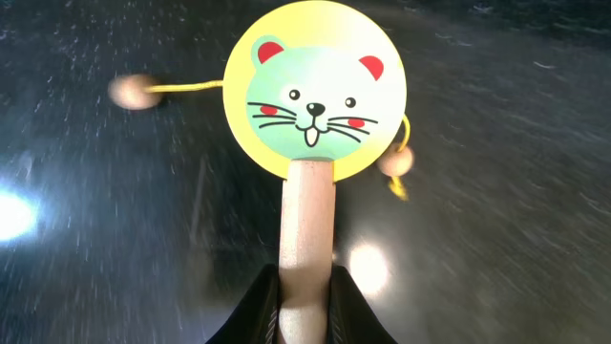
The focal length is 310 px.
The range from the camera to the point at (95, 234) is 11.3 cm.
The camera is separated from the point at (533, 284) by 12.8 cm.
The point at (455, 269) has a depth from the camera of 12.4 cm.
The distance from the camera to the point at (139, 232) is 11.3 cm.
The distance from the camera to the point at (252, 228) is 11.6 cm.
From the viewpoint of this photo, the point at (401, 171) is 11.6 cm away.
